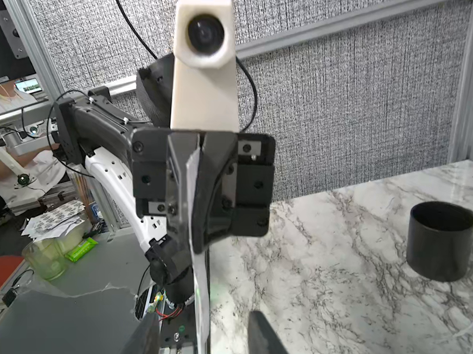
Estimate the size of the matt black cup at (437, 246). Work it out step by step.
Real size ~ 12.7 cm
Edges: (432, 279), (446, 202)
Apparent size = sqrt((446 - 432)**2 + (279 - 202)**2) = 78 px
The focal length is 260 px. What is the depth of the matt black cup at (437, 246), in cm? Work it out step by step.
Distance from the camera = focal length * real size / apparent size = 260 * 12.7 / 78 = 42.3 cm
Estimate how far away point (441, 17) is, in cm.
63.2
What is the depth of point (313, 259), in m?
0.555
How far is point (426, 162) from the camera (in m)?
0.787
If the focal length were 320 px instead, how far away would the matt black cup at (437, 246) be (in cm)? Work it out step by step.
Distance from the camera = focal length * real size / apparent size = 320 * 12.7 / 78 = 52.1 cm
